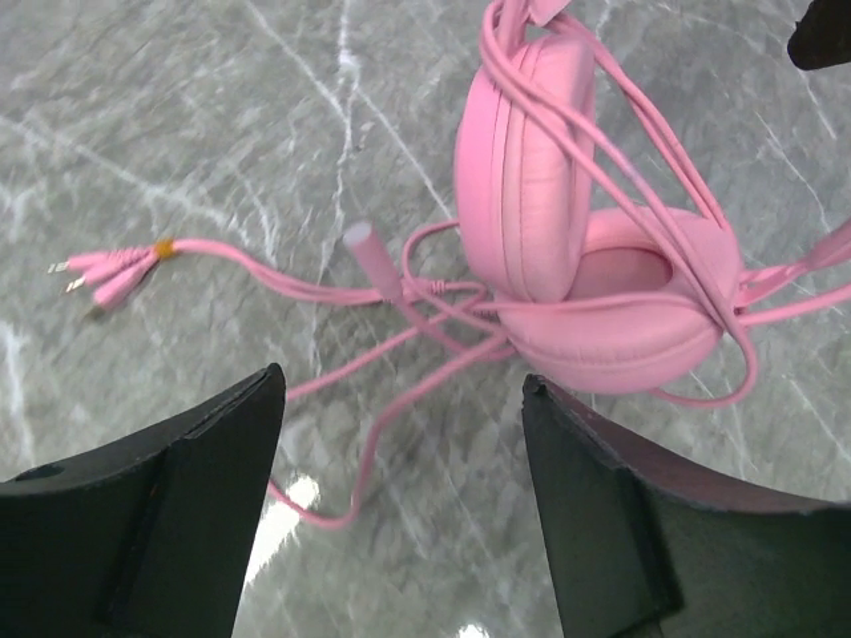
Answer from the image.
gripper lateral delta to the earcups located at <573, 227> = 0.061 meters right
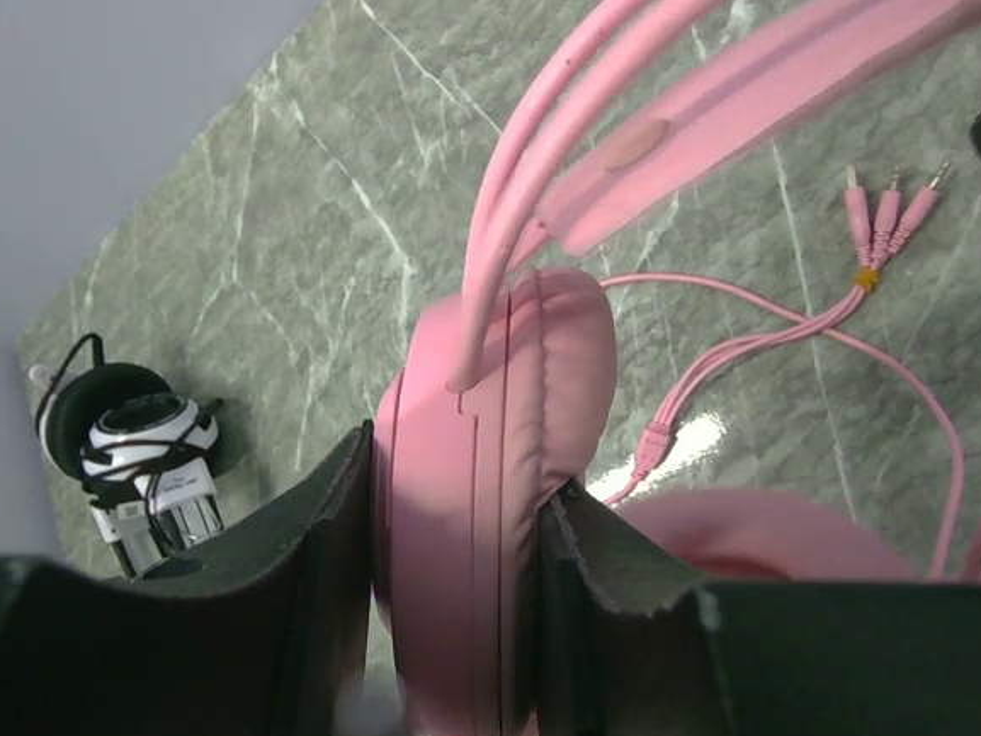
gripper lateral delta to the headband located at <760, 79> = 0.045 meters right
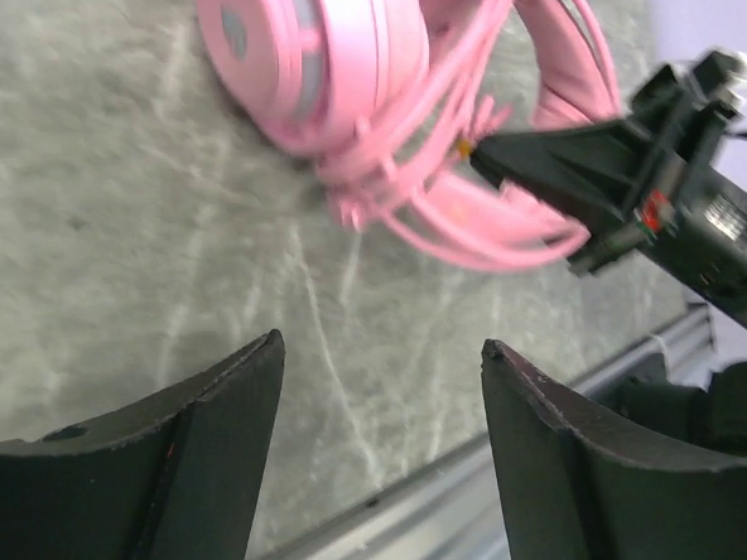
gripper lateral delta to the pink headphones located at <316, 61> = 0.024 meters left
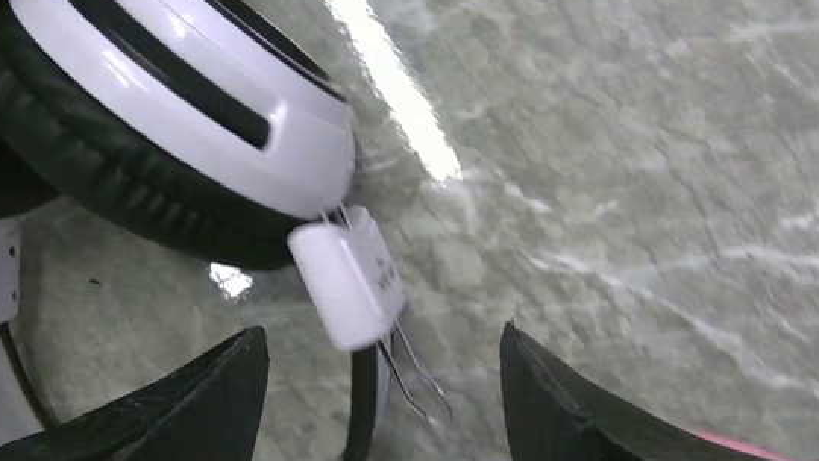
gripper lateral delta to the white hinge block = 0.009 meters left
